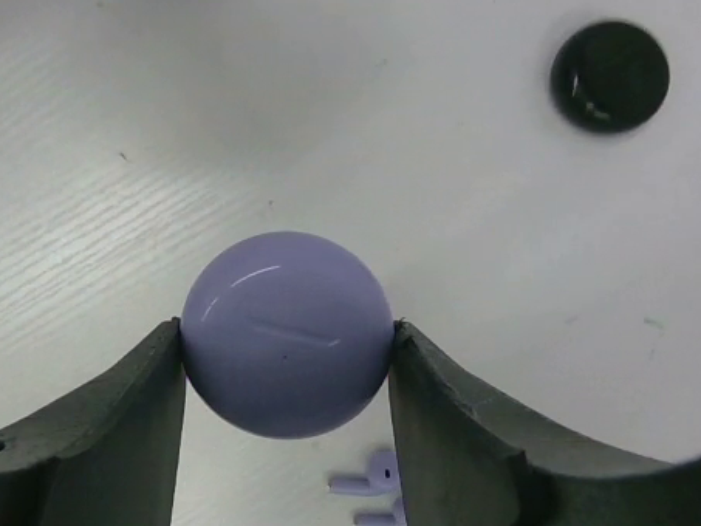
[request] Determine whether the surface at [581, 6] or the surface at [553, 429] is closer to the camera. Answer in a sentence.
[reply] The surface at [553, 429] is closer to the camera.
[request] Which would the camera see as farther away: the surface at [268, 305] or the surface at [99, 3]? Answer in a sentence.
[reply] That's the surface at [99, 3].
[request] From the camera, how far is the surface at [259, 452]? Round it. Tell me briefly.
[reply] Maybe 0.25m.
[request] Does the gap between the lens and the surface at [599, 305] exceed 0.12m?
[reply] Yes.
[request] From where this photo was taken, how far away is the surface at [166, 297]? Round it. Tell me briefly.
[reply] Roughly 0.25m.
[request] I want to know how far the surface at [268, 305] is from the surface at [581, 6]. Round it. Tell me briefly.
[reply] Around 0.23m, point to point.
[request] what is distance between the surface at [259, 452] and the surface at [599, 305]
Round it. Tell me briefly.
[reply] Around 0.16m, point to point.
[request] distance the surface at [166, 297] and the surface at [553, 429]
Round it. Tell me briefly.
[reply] About 0.20m.
